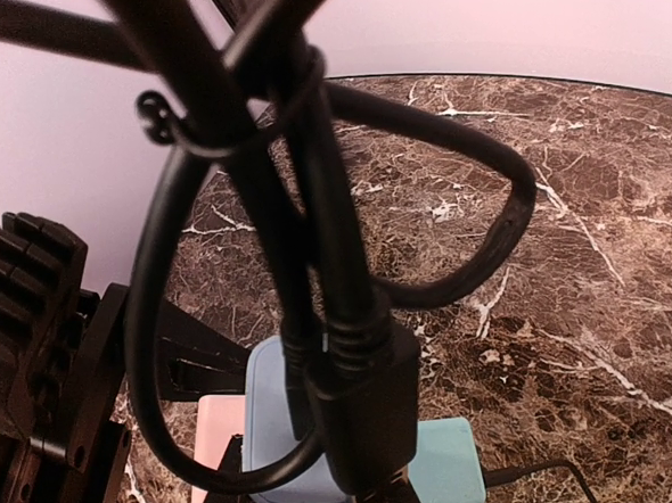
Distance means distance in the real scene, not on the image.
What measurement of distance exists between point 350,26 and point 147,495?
2.095 ft

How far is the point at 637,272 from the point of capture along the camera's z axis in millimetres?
265

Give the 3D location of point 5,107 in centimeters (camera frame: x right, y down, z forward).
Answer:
(-43.8, -19.5, 36.4)

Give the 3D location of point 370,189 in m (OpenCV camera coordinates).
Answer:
(0.040, -0.072, 0.447)

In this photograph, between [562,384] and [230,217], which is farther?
[230,217]

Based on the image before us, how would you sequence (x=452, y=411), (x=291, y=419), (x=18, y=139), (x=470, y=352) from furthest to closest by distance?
(x=18, y=139)
(x=470, y=352)
(x=452, y=411)
(x=291, y=419)

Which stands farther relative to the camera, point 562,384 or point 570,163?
point 570,163

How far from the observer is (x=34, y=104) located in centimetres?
39.7

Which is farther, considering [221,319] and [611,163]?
[221,319]

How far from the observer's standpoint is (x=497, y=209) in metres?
0.36

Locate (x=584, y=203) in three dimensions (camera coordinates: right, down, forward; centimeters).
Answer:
(23.9, -4.7, 32.1)

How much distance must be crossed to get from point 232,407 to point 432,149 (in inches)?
15.55

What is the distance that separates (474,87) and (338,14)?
0.799 ft

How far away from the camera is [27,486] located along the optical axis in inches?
2.99

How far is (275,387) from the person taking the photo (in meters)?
0.08

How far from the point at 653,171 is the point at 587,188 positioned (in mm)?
82

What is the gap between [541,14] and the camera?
14.89 inches

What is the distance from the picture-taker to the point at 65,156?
1.484 ft

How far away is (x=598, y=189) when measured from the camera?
0.32m

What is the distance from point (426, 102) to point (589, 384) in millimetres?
400

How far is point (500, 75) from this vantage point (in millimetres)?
481

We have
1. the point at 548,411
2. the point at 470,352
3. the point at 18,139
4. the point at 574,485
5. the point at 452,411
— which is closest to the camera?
the point at 574,485

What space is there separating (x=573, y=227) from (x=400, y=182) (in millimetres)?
197
